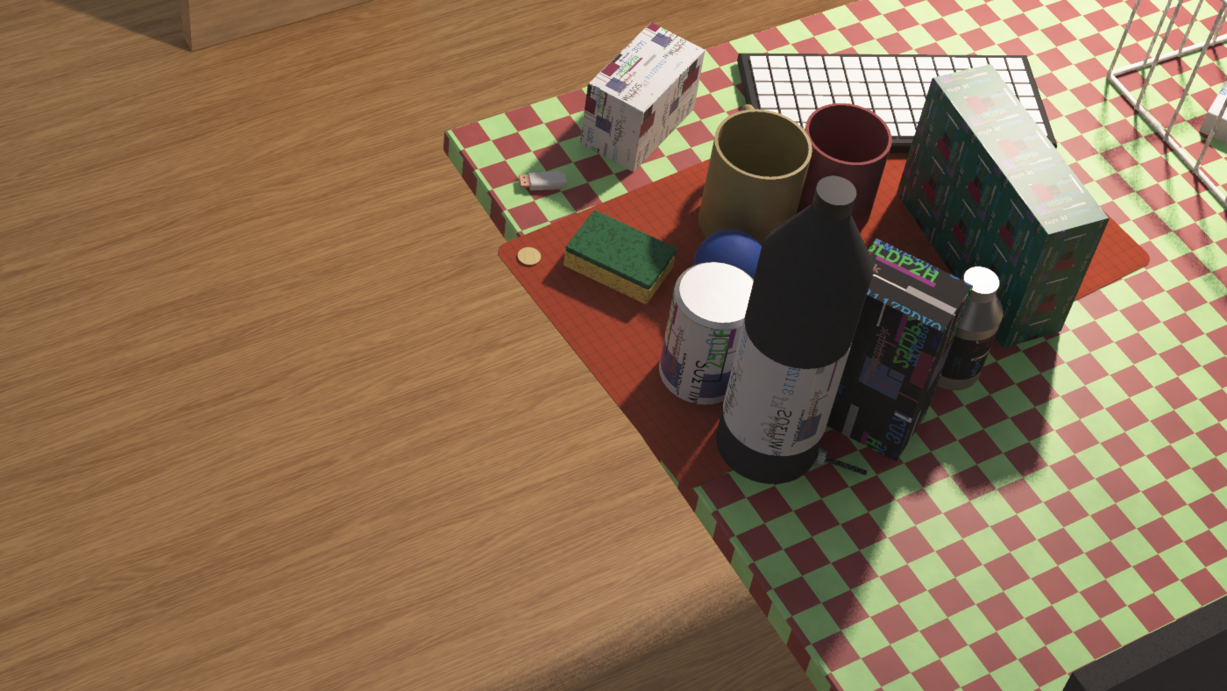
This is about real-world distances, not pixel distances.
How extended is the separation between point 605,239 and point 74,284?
1358 mm

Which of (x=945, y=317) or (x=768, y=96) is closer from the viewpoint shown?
(x=945, y=317)

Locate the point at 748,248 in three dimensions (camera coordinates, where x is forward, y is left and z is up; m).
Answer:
(1.797, -0.119, 0.085)

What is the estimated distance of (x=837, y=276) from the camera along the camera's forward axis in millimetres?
1530

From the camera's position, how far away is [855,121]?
74.55 inches

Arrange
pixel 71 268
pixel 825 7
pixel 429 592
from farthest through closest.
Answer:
pixel 825 7
pixel 71 268
pixel 429 592

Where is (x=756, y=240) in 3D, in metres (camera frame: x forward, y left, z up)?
(1.820, -0.128, 0.094)

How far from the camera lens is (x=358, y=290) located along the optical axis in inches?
118.25

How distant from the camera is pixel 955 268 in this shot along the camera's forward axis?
74.09 inches

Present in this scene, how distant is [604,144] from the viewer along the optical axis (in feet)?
6.33

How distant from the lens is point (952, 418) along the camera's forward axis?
178.3cm

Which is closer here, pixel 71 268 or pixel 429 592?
pixel 429 592

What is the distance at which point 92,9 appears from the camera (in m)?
3.32

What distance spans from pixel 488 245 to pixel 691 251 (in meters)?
1.24

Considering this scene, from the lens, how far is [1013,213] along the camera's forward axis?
176.6 cm

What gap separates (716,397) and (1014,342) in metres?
0.29

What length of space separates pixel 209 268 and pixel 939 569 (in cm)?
160.5
